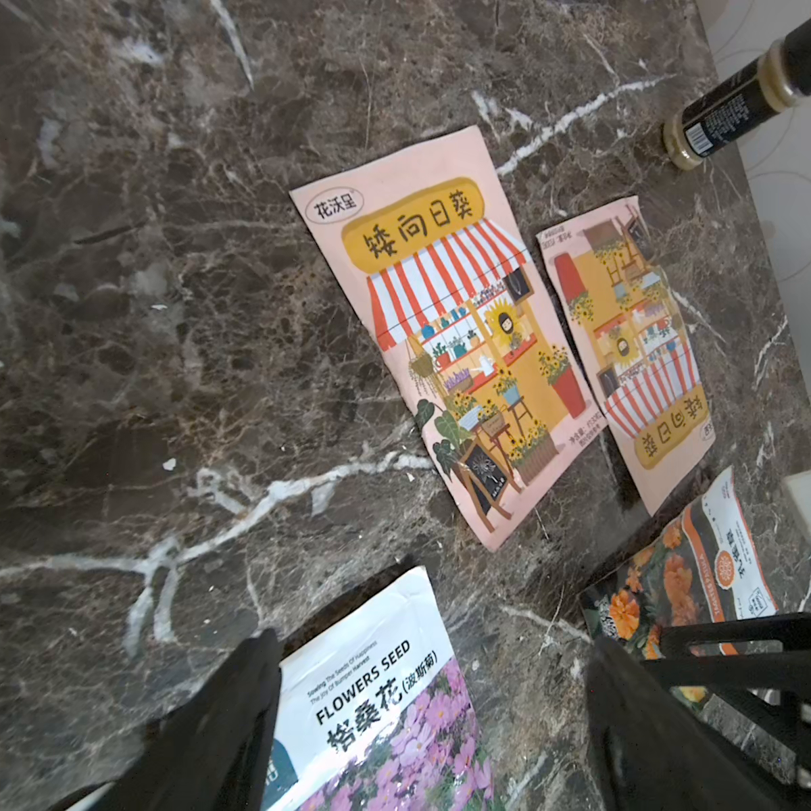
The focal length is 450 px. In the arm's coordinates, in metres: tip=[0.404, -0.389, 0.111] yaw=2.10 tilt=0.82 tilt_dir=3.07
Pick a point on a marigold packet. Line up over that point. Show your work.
Marigold packet: pixel (697, 578)
Where the gripper would land: (299, 584)
Gap right in the image ~ 0.270 m
Gap up in the image ~ -0.022 m
Image right, in the arm's axes = (cos(yaw), sin(yaw)) = (cos(2.10), sin(2.10)) = (-0.505, 0.863)
Image up, in the arm's axes = (-sin(yaw), cos(yaw)) = (-0.863, -0.505)
Move = gap right * image right + gap up * image up = 0.270 * (-0.505, 0.863) + (-0.022) * (-0.863, -0.505) = (-0.117, 0.244) m
Target = tip + move = (0.404, -0.389) + (-0.117, 0.244) = (0.287, -0.145) m
Length of the move = sqrt((-0.117)**2 + 0.244**2) = 0.271 m
Already lined up (within 0.02 m)? 0.271 >= 0.02, so no
